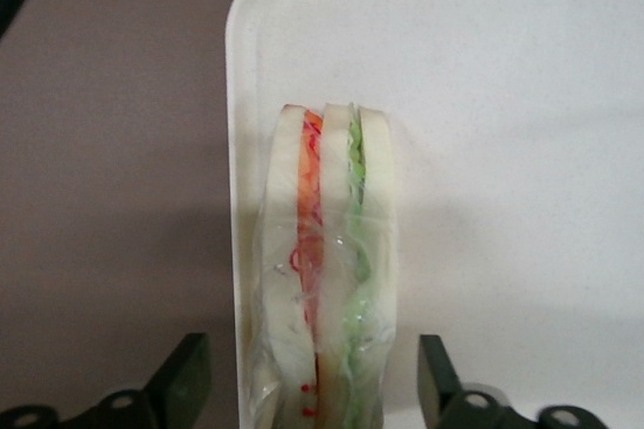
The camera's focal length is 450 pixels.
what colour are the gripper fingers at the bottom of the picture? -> they're black.
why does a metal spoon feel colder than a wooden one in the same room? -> metal conducts heat away from your hand faster than wood does.
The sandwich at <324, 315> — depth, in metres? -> The scene depth at the sandwich at <324, 315> is 0.147 metres.
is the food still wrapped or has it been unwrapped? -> it's still wrapped in clear plastic.
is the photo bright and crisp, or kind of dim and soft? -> it's kind of dim and a little soft.
